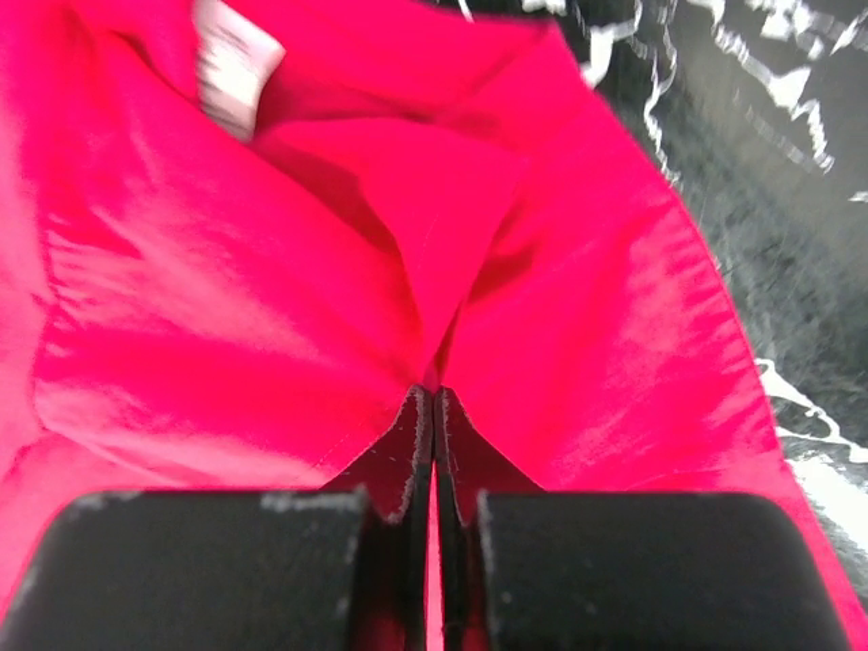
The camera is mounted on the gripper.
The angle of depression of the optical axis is 66 degrees.
